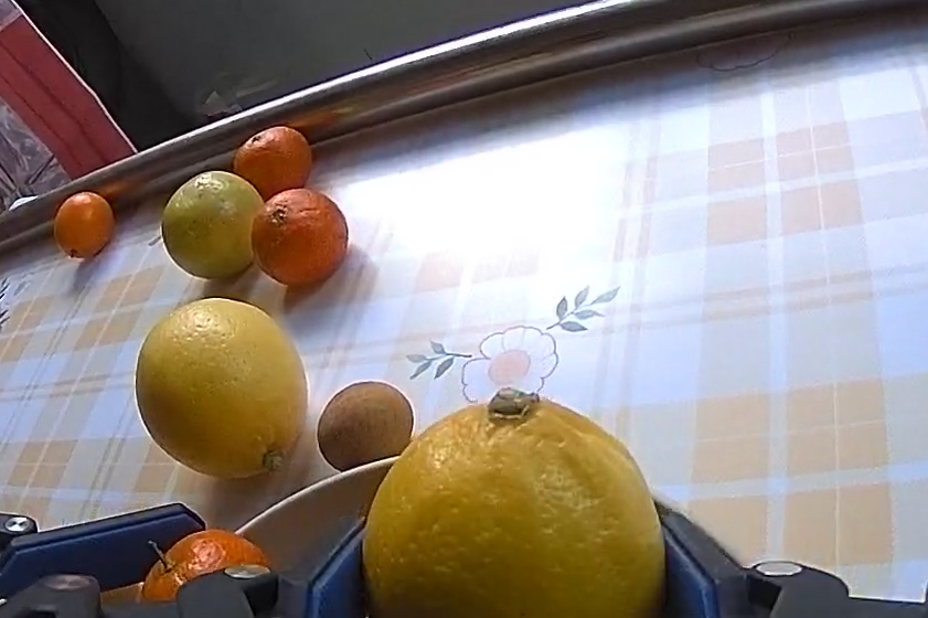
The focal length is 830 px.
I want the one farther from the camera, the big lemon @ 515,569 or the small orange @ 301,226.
small orange
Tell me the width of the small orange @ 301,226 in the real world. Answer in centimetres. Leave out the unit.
4
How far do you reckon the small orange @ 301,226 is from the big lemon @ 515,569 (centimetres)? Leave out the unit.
22
